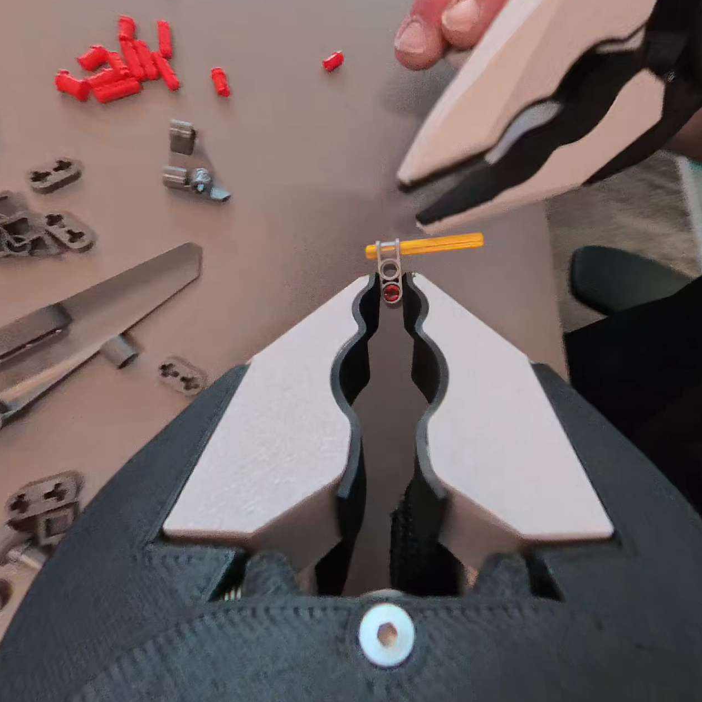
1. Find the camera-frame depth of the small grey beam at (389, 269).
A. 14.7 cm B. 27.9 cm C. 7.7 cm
A.
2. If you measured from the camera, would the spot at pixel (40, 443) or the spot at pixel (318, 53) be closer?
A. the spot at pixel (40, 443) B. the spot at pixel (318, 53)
A.
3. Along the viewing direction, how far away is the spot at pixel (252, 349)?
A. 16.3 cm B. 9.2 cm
A.
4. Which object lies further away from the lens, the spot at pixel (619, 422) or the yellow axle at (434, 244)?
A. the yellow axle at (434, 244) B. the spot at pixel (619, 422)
B.
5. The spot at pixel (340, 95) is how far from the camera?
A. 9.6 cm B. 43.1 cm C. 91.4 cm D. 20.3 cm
D.
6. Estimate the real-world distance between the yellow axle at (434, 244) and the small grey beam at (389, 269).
1.8 cm.
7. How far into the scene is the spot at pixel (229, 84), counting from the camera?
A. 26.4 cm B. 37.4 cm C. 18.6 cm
C.
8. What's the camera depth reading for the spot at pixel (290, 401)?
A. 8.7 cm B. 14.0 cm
A.
